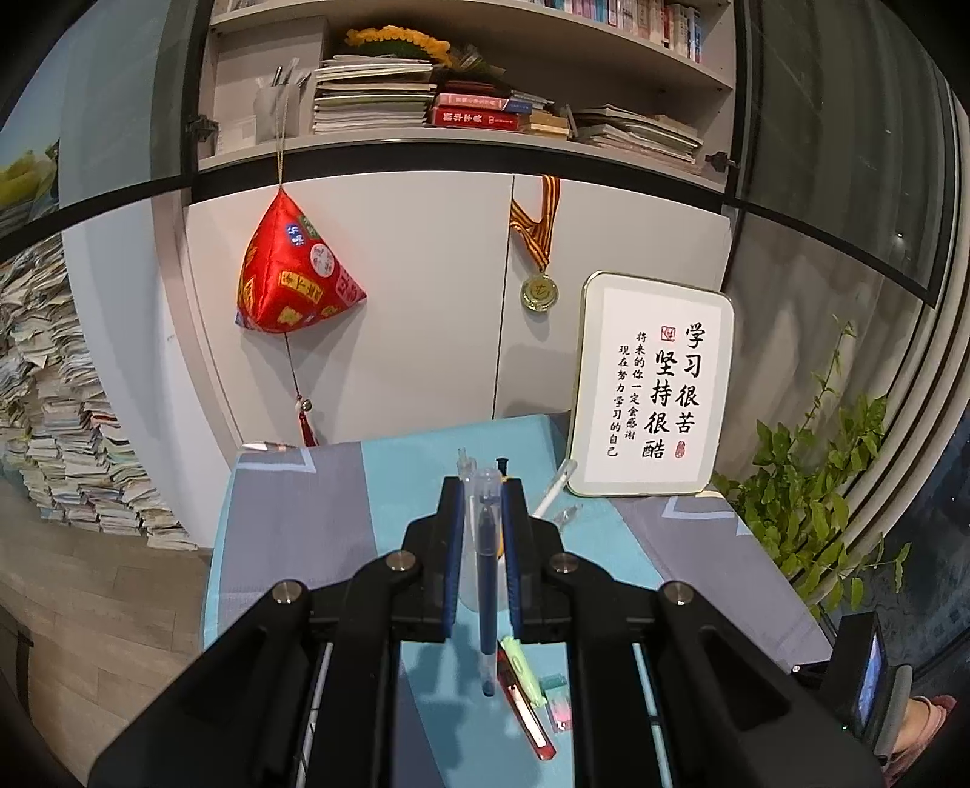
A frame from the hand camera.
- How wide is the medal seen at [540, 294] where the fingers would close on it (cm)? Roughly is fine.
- It's about 7 centimetres across.
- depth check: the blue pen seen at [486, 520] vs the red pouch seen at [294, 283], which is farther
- The red pouch is the more distant one.
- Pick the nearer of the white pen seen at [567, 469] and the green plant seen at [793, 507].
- The white pen is closer.
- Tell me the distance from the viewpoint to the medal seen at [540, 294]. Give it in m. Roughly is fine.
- Estimated at 0.61 metres.
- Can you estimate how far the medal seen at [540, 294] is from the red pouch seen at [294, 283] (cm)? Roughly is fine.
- About 39 centimetres.
